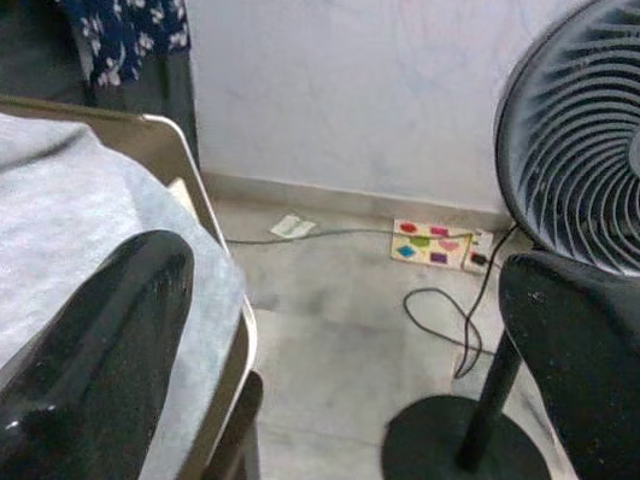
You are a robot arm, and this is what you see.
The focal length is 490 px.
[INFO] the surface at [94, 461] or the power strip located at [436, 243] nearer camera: the surface at [94, 461]
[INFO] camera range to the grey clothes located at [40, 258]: 17 centimeters
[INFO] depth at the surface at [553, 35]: 39 centimeters
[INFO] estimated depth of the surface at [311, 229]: 137 centimeters
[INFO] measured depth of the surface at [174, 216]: 25 centimeters
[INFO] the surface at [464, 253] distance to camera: 131 centimeters
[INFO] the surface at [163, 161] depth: 30 centimeters
